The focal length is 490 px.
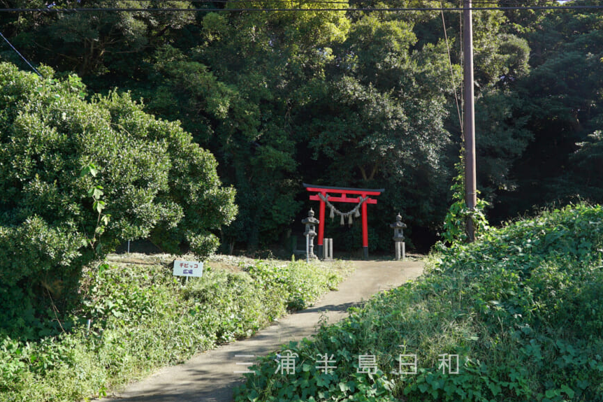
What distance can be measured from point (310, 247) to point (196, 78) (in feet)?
24.6

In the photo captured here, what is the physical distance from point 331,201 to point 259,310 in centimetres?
1132

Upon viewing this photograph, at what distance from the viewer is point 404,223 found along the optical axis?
826 inches

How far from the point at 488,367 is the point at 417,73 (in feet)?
56.8

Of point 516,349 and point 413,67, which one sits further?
point 413,67

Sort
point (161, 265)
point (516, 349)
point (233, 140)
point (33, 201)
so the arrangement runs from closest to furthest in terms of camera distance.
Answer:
point (516, 349), point (33, 201), point (161, 265), point (233, 140)

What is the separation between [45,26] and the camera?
18210mm

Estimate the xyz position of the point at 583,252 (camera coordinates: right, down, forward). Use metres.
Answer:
(4.49, 0.82, 7.53)

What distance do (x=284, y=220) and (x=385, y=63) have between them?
8085 mm

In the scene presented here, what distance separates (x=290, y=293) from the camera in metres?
11.0

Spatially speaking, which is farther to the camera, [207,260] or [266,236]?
[266,236]

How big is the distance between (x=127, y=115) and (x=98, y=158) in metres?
1.79

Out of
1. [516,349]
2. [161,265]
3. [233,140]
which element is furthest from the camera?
[233,140]

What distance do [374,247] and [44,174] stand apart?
17.7 meters

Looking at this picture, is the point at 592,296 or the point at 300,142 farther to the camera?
the point at 300,142

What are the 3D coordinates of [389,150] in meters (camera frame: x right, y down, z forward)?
(3.77, -2.15, 20.65)

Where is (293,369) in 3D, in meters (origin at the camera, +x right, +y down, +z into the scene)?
(-0.08, 1.98, 5.98)

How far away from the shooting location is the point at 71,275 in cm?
783

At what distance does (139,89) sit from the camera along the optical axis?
1923cm

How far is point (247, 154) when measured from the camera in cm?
2060

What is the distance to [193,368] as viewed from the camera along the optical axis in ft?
24.9

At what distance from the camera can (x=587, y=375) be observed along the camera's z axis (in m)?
5.42

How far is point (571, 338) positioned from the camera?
19.7 feet
